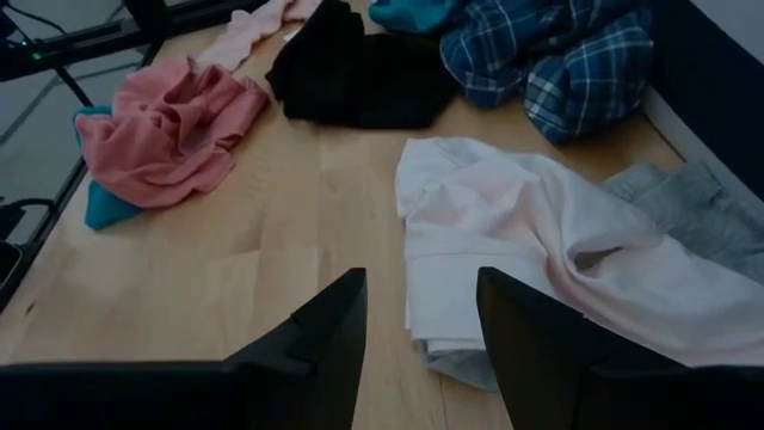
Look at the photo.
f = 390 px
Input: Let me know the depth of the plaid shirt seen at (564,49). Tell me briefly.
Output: 0.290 m, roughly.
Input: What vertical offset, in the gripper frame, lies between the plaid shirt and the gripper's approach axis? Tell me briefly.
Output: 0.071 m up.
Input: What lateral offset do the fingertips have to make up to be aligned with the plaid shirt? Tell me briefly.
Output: For the plaid shirt: 0.125 m right.
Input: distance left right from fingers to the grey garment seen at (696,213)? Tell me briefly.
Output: It's 0.164 m right.
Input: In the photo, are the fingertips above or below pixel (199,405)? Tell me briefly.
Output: In the photo, the fingertips are above pixel (199,405).
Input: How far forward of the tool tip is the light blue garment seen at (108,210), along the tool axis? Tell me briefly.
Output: 0.205 m forward.
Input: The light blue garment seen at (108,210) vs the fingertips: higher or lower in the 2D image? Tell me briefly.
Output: In the 2D image, the light blue garment seen at (108,210) appears higher than the fingertips.
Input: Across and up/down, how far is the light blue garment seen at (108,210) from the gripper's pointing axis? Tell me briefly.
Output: You'd move 0.242 m left and 0.053 m down.
